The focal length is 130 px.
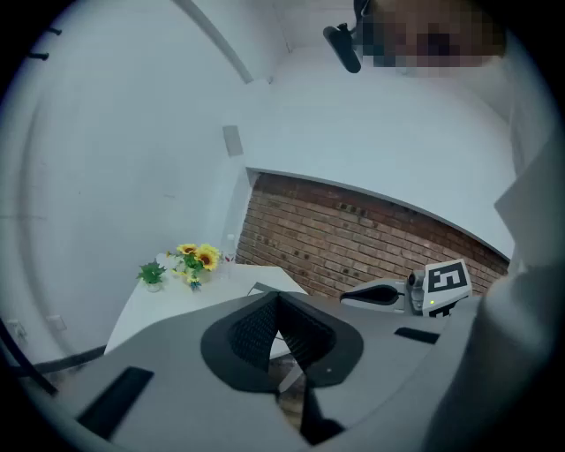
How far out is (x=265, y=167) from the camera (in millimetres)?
901

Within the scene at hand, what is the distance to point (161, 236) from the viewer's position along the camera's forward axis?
2.109ft

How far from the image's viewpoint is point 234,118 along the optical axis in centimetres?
77.1

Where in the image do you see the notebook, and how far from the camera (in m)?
(258,288), 0.629 m

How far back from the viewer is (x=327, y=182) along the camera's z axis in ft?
2.628

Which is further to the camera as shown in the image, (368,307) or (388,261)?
(388,261)

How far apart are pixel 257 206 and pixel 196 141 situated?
0.646 m

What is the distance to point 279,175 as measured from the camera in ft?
3.383

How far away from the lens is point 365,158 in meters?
0.673

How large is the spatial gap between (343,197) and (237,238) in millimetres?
904

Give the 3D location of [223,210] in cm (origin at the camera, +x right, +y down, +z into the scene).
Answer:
(-41.8, -11.2, 94.5)

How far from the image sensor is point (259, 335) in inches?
2.89

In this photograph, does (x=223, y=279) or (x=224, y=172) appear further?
(x=224, y=172)

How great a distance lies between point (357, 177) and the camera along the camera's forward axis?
695mm

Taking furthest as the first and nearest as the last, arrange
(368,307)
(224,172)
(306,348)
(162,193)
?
(224,172)
(162,193)
(368,307)
(306,348)

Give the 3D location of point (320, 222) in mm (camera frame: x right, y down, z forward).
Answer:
(287, -25, 910)

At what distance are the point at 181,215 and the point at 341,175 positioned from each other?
1.027m

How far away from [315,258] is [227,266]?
596 millimetres
